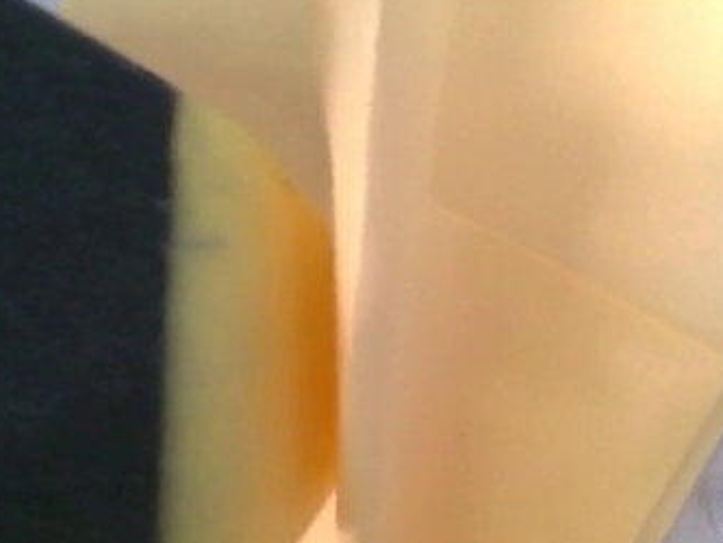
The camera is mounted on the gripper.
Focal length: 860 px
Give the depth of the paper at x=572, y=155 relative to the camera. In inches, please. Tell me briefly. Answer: Looking through the camera, the paper at x=572, y=155 is about 3.4 in away.
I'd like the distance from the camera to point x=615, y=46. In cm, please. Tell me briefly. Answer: From the viewpoint of this photo, point x=615, y=46 is 8.4 cm away.
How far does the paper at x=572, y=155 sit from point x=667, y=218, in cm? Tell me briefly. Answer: Between point x=667, y=218 and the paper at x=572, y=155, the distance is 1.1 cm.
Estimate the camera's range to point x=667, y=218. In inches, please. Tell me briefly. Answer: The distance between the lens and point x=667, y=218 is 3.2 in.
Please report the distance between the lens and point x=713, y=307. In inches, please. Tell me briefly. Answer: The camera sees point x=713, y=307 at a depth of 3.2 in.
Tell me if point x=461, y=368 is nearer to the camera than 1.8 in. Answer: No
